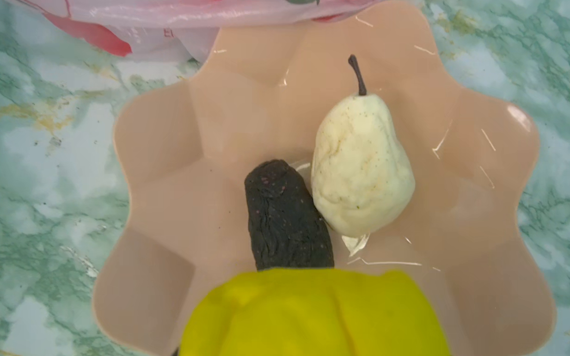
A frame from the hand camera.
Query: What's the depth of the point at (297, 127) in this frame?
Result: 23.1 cm.
Query: Please tell me the depth of the point at (330, 150) as seen from the camera.
Result: 17.2 cm.
Query: Please estimate how far the dark avocado at pixel (286, 222) lies from the peach scalloped plate at pixel (476, 216).
Result: 12.1 cm.
